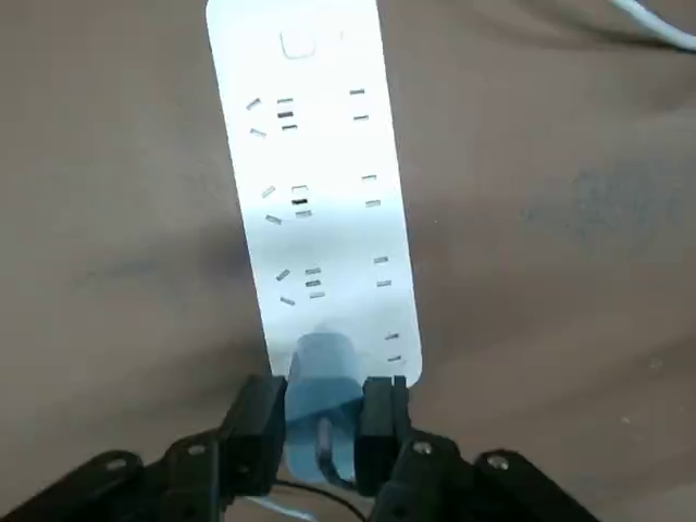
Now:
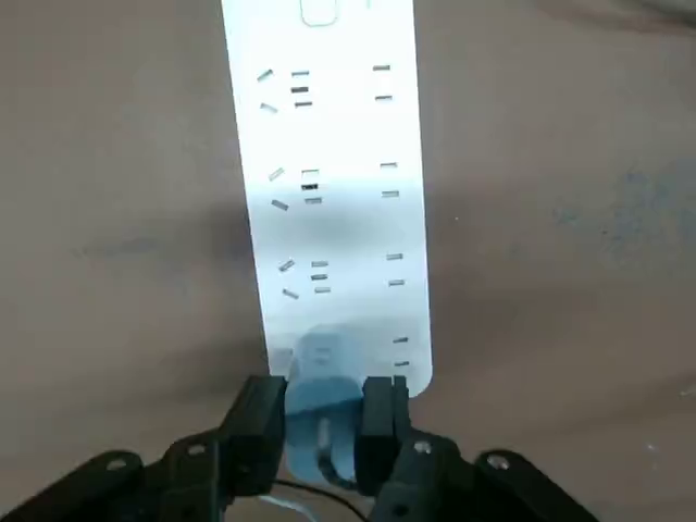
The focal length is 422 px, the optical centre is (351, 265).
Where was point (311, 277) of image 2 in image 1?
[306, 284]
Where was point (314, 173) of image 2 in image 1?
[303, 189]
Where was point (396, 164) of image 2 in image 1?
[375, 176]
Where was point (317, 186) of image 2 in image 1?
[306, 201]
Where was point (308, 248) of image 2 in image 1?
[301, 258]
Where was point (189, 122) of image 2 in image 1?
[184, 149]
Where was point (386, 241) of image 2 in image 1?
[372, 246]
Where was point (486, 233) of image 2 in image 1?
[462, 234]
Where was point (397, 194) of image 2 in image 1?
[379, 202]
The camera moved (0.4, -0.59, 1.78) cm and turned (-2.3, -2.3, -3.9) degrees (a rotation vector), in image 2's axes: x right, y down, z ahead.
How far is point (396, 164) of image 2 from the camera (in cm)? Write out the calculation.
Same point in image 1: (375, 176)
Lens distortion: small
Without the rotation = (375, 176) rotated by (2.3, 2.3, 3.9) degrees = (399, 160)
Shift in y = 160 - 164 = -4 px, too small to triangulate
Estimated depth ≈ 19.1 cm
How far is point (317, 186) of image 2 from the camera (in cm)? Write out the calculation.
Same point in image 1: (306, 201)
Lens distortion: small
Without the rotation = (306, 201) rotated by (2.3, 2.3, 3.9) degrees = (328, 181)
Shift in x = 328 - 317 = 11 px
Pixels from centre = 328 - 351 = -23 px
Depth = (focal length · move right - pixels from centre · move ahead) / shift = (422 · 0.4 - (-23) · 1.78) / 11 = (168.8 - (-40.94)) / 11 = 209.74 / 11 = 19.1 cm
